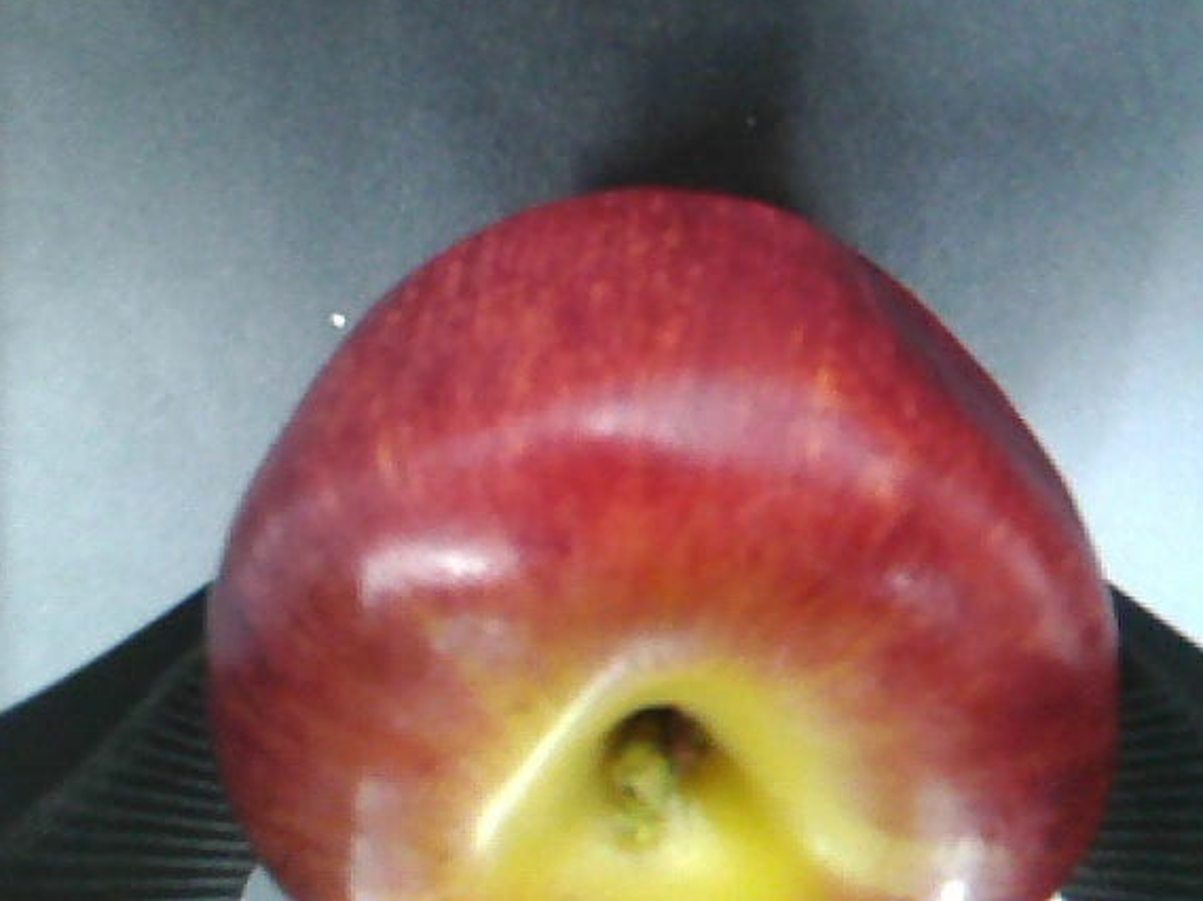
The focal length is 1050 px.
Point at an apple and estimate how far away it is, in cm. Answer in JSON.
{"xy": [656, 574], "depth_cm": 7.5}
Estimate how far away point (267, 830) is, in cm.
8.6
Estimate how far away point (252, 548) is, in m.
0.081
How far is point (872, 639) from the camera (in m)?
0.077
